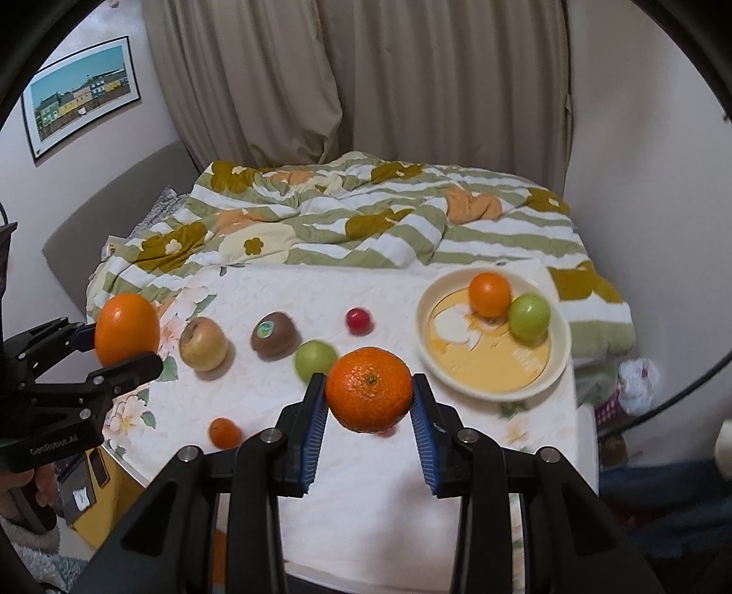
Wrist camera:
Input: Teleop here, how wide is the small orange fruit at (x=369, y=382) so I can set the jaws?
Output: Approximately 3.3 cm.
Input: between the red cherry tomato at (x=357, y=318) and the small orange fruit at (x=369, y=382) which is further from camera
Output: The red cherry tomato, by depth.
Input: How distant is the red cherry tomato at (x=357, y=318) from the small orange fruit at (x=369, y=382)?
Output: 24.4 cm or so.
